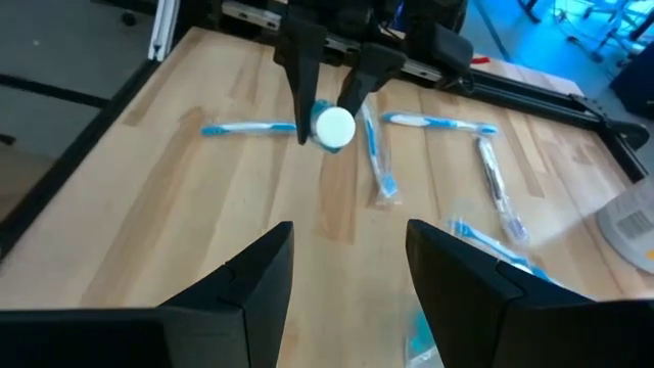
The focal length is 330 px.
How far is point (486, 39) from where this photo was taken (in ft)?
10.025

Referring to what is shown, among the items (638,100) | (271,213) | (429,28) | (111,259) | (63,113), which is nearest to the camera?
(429,28)

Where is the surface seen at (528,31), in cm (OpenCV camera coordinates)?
(213.1, -156.6, 345.0)

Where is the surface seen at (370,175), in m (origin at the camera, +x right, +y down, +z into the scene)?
(0.053, -0.007, 0.395)

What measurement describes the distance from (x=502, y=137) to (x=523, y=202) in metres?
0.129

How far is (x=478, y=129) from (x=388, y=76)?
0.322 meters

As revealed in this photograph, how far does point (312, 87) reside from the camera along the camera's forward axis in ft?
0.734

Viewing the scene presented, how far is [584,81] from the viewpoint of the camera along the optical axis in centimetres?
292.7

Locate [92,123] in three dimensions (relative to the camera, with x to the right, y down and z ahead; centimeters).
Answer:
(-24.7, -6.1, 34.9)

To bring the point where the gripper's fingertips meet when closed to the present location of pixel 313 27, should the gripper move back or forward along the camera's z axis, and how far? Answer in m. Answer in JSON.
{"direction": "forward", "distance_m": 0.106}

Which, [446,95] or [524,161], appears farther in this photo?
[446,95]

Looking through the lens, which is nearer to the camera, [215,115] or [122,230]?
[122,230]

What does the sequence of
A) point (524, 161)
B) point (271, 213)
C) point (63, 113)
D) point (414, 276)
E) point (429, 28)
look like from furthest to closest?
point (63, 113)
point (524, 161)
point (271, 213)
point (429, 28)
point (414, 276)

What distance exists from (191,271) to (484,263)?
25.6cm

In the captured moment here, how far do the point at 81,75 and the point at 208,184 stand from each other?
1673mm

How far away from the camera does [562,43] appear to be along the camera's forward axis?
3.450 metres

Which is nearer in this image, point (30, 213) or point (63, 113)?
point (30, 213)

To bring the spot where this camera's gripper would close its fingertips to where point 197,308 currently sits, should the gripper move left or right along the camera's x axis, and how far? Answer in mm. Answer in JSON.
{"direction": "left", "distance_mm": 32}

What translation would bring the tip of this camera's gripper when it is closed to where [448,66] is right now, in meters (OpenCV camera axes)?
(0.078, -0.100, 0.130)

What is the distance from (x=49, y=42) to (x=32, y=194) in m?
1.892

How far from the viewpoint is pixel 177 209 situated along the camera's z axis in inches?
12.18

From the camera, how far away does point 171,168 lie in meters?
0.336

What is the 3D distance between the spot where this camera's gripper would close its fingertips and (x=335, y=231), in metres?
0.227

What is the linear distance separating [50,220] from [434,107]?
1.616 ft

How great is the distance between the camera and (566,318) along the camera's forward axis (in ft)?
0.150

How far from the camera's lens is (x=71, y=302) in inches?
9.50

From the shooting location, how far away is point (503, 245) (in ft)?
1.208
